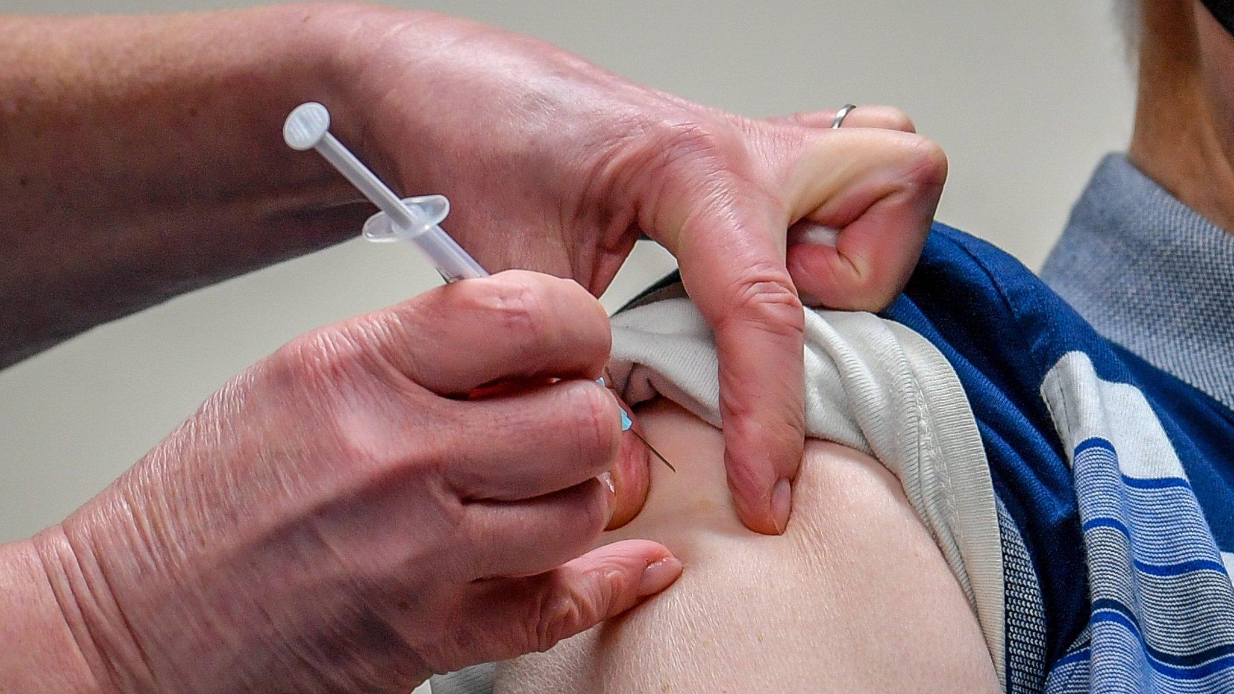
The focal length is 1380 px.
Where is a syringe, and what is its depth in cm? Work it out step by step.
Pixel: (394, 209)
Edges: (294, 112), (675, 468)
Apparent span = √((675 - 294)² + (468 - 112)²) = 521 px
Real span ≈ 11.8 cm
Distance from the camera = focal length · real span / apparent span = 1380 · 11.8 / 521 = 31.3 cm
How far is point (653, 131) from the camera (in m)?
0.42
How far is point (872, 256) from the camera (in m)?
0.41
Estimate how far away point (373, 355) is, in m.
0.32
